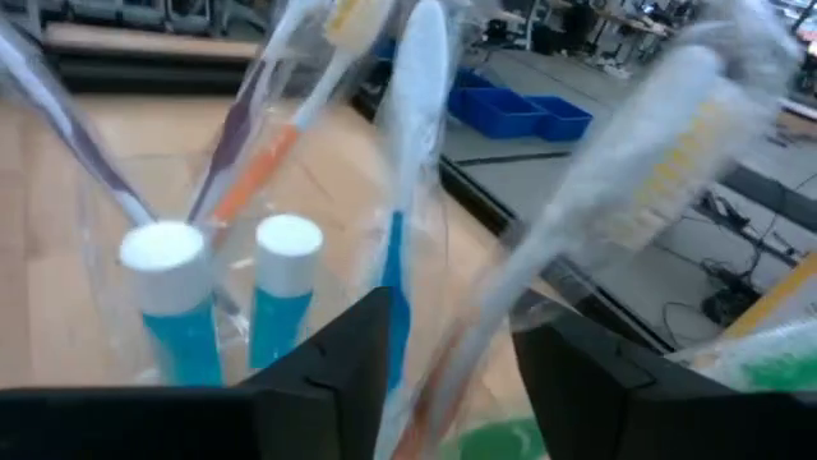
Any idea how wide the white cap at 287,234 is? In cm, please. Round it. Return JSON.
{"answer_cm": 2}
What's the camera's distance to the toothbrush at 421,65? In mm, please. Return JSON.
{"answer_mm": 107}
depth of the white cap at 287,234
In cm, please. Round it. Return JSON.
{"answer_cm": 14}
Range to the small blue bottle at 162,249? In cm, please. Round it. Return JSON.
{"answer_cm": 12}
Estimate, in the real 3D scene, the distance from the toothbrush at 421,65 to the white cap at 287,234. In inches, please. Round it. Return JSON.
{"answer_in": 3}
